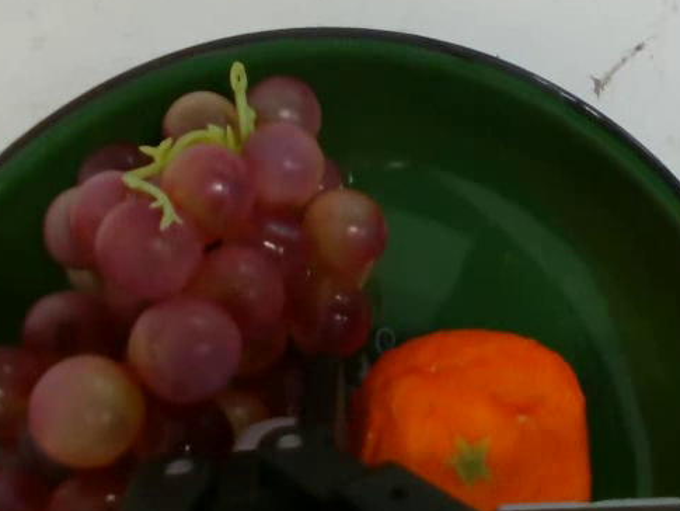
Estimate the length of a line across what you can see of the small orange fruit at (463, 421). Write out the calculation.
Real size: about 4.9 cm
Endpoints: (362, 421), (586, 421)
Apparent size = 586 - 362 = 224 px
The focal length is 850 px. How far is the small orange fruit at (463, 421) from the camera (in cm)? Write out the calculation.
Depth = focal length * real size / apparent size = 850 * 4.9 / 224 = 18.6 cm
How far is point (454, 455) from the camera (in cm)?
17.6
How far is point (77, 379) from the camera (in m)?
0.153
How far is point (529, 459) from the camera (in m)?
0.176
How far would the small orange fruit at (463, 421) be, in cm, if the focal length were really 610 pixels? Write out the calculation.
Depth = focal length * real size / apparent size = 610 * 4.9 / 224 = 13.3 cm
